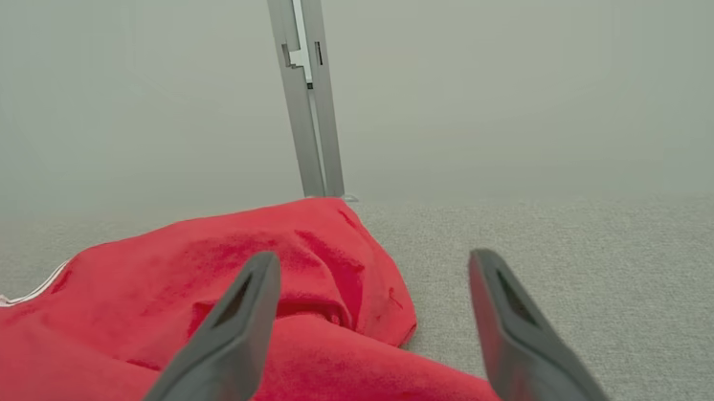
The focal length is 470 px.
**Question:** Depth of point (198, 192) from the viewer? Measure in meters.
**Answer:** 0.900 m

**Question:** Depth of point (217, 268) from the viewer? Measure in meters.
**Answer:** 0.313 m

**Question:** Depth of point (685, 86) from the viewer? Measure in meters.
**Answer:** 0.698 m

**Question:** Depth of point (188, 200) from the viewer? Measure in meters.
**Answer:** 0.899 m

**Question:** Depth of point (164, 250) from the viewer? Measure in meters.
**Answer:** 0.337 m

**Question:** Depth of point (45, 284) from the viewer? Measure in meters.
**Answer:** 0.403 m

